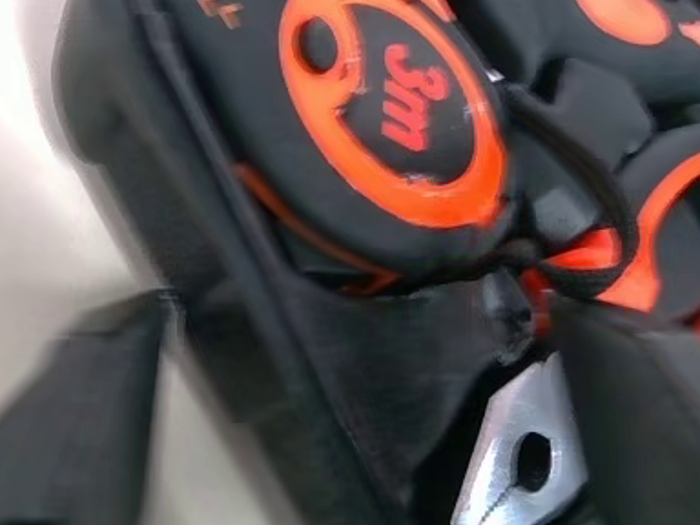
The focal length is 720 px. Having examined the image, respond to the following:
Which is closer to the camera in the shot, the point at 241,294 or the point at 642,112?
the point at 241,294

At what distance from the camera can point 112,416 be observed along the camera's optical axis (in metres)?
0.070

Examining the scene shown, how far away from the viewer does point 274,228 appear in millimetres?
94

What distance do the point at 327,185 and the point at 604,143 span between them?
0.227ft

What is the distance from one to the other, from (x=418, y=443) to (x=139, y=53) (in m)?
0.064

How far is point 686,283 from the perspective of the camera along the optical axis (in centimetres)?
14.9

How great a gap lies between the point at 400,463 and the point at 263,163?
4.4 centimetres

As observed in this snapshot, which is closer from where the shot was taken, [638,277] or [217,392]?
[217,392]

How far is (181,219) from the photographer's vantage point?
0.091 metres

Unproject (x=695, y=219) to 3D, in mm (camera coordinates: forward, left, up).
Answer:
(160, -74, 9)

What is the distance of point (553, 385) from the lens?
0.114m

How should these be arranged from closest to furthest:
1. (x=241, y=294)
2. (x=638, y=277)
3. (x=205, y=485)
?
(x=241, y=294), (x=205, y=485), (x=638, y=277)

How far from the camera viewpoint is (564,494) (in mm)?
110

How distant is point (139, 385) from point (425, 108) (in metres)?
0.060

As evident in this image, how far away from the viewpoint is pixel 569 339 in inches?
3.99

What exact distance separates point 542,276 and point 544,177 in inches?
0.71

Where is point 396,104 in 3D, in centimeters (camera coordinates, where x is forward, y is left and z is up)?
(10.8, -0.7, 2.3)

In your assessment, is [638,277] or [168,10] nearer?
[168,10]

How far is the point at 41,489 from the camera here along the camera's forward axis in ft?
0.197

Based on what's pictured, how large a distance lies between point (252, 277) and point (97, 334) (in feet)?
0.065

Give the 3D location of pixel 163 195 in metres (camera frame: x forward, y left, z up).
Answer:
(0.092, 0.024, 0.009)

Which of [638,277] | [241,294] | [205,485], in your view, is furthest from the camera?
[638,277]

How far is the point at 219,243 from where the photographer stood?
8.7 cm
